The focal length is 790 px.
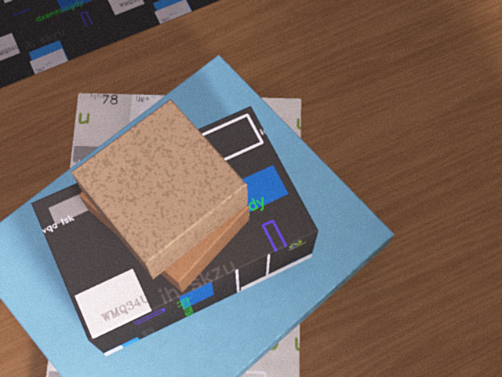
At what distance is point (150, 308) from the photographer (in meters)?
0.424

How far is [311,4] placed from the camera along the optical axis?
0.604m

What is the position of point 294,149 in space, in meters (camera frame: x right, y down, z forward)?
(0.029, -0.025, 0.518)

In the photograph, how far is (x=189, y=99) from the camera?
53.0 cm

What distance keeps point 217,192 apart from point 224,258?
0.194 feet

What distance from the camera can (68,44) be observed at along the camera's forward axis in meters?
1.599

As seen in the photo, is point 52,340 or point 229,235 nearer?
point 229,235

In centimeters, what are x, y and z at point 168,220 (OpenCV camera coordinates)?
(-4.0, 1.5, 38.2)

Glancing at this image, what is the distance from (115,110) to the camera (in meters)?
0.557

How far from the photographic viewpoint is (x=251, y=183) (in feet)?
1.470

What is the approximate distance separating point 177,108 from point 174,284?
0.309 feet

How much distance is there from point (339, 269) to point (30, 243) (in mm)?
193

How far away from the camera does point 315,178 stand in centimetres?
51.1

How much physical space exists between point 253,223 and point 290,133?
0.102m

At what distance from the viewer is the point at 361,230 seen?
49.9 cm

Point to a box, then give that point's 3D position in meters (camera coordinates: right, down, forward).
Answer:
(161, 188), at (-0.044, 0.000, 0.387)

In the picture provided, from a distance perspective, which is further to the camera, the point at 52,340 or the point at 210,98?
the point at 210,98

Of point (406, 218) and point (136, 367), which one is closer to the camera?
point (136, 367)
